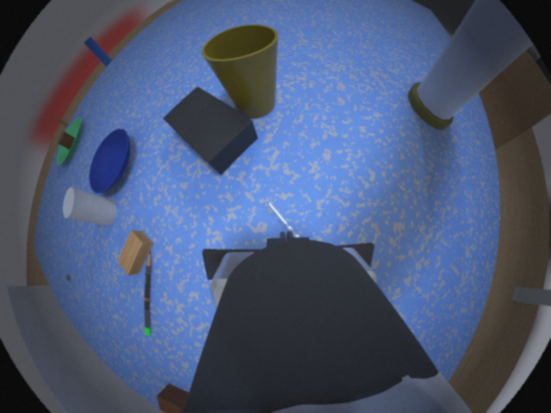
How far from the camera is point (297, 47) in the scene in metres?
0.257

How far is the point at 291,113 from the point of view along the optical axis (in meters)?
0.228

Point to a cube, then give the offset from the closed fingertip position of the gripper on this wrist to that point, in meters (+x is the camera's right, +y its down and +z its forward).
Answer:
(175,393), offset (-0.156, 0.247, -0.025)

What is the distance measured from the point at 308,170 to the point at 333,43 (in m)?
0.284

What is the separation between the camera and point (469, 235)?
17.3 centimetres

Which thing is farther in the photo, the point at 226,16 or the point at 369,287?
the point at 226,16

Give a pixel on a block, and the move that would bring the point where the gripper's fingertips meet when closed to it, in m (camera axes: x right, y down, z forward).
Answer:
[134,252], offset (-0.186, 0.030, 0.012)

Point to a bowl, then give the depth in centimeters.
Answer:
(109, 161), 24.4 centimeters

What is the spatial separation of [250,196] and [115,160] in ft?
0.861

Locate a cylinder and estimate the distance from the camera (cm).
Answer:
(89, 207), 17.1 cm

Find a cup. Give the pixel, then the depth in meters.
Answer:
(248, 70), 0.141 meters

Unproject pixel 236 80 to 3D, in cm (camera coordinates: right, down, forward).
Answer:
(-3.8, -12.2, 15.3)

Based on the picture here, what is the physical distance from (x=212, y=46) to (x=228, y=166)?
0.474 ft

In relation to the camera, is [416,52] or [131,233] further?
[416,52]

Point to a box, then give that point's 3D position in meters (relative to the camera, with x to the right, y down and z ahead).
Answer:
(212, 128), at (-0.069, -0.085, 0.188)

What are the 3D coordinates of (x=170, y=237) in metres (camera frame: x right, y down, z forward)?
(-0.132, 0.039, 0.210)

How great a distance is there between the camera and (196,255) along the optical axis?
203 mm

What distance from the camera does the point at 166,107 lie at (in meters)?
0.254

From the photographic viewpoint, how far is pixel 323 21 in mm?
278

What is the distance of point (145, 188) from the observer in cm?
22.7

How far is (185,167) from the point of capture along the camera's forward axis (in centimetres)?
22.6

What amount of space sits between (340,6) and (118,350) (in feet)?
3.139

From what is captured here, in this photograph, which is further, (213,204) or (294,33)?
(294,33)
